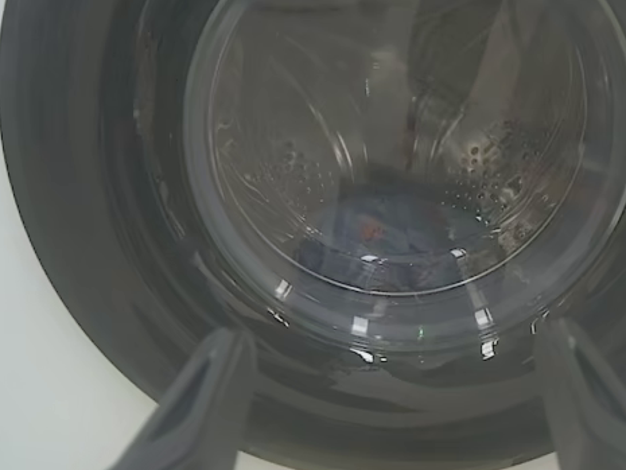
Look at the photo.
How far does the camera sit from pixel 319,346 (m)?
Approximately 0.466 m.
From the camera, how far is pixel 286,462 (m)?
I'd say 0.478 m.
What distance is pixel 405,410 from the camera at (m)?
Roughly 0.462 m.
